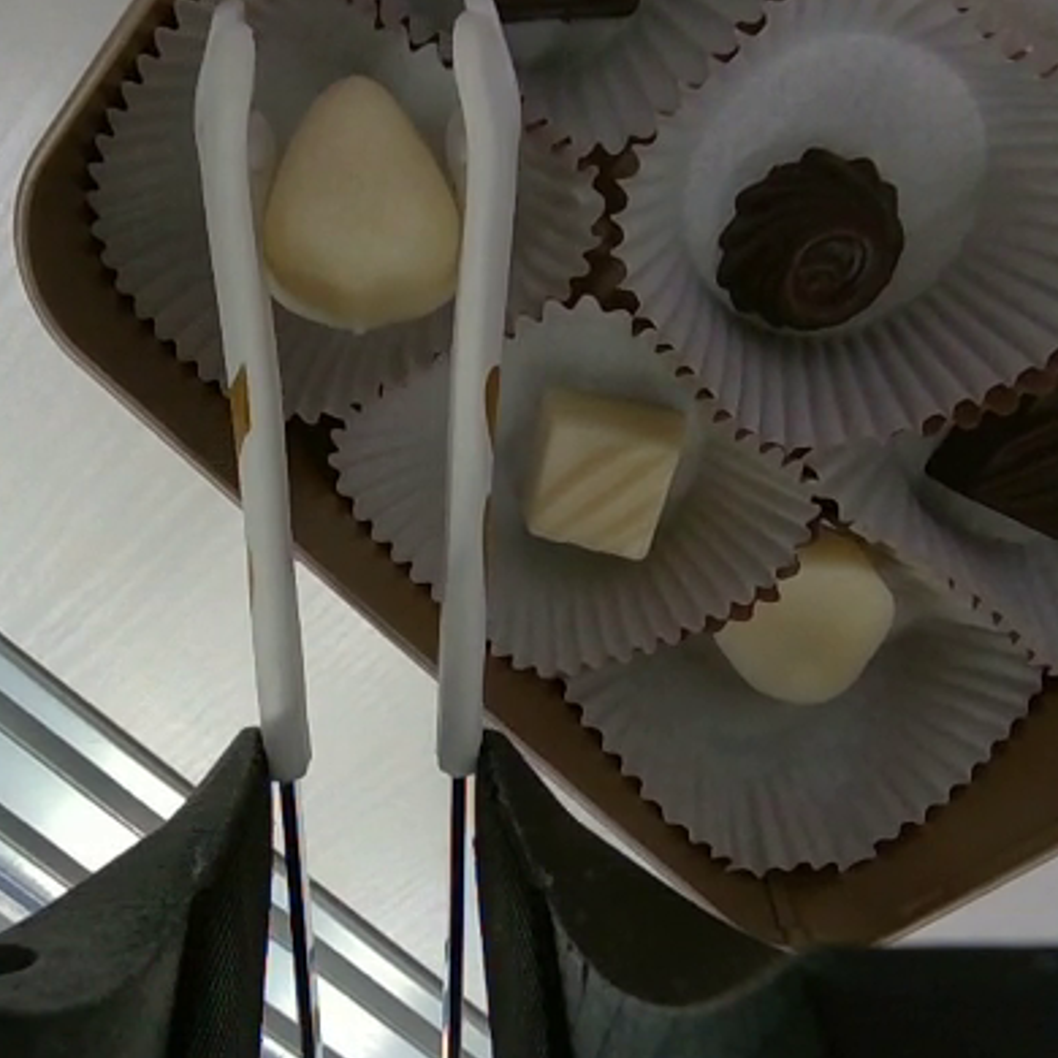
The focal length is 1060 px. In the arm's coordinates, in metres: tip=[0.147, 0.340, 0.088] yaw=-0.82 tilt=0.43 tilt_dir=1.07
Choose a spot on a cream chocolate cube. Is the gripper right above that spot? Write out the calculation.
Cream chocolate cube: pixel (606, 457)
Where the gripper would land: (406, 638)
Gap right in the picture ≈ 0.033 m
Gap up in the picture ≈ 0.025 m
Picture right, in the arm's axes = (cos(yaw), sin(yaw)) = (cos(-0.82), sin(-0.82)) = (0.682, -0.731)
Picture up, in the arm's axes = (-sin(yaw), cos(yaw)) = (0.731, 0.682)
Move = gap right · picture right + gap up · picture up = 0.033 · (0.682, -0.731) + 0.025 · (0.731, 0.682) = (0.041, -0.007) m
New position = tip + move = (0.147, 0.340) + (0.041, -0.007) = (0.188, 0.333) m
Distance to move = √(0.041² + (-0.007)²) = 0.042 m
Lined up (within 0.02 m)? 0.042 ≥ 0.02, so no
